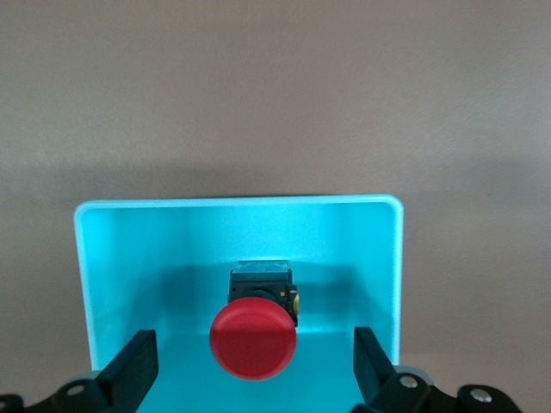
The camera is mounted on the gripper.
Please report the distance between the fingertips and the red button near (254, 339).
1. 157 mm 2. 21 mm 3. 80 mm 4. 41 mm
2. 21 mm
